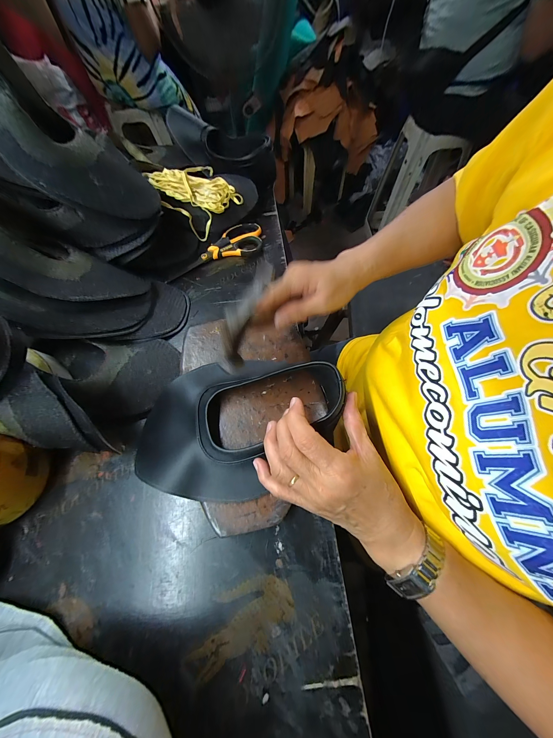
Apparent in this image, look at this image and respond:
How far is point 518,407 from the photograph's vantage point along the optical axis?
0.514 ft

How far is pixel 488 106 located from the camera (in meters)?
0.86

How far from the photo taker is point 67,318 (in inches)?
12.26

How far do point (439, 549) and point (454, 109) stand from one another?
1370mm

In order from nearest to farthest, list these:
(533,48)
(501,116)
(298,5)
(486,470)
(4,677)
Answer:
(486,470) < (4,677) < (533,48) < (501,116) < (298,5)

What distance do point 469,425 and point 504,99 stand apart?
134.5 cm

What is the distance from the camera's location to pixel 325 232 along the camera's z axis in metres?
1.60

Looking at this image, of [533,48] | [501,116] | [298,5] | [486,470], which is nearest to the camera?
[486,470]

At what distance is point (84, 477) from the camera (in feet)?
0.97

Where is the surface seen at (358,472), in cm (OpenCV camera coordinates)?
(6.6, 8.3, 19.7)

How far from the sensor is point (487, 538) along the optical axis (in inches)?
6.58

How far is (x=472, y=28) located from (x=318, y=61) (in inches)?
22.39

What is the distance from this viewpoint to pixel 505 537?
0.508ft

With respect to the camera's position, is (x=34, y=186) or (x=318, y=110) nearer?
(x=34, y=186)

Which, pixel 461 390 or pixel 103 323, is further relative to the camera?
pixel 103 323

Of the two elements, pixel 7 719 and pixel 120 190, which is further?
pixel 120 190

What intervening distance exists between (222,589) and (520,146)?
46.9 centimetres

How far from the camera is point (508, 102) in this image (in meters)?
0.85

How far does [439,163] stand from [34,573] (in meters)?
2.03

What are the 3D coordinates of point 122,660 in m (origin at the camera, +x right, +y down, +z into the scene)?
(-0.140, 0.264, 0.222)

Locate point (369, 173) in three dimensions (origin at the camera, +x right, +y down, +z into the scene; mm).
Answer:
(551, -1155, 1445)

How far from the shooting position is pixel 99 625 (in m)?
0.23

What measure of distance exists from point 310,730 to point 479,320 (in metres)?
0.35
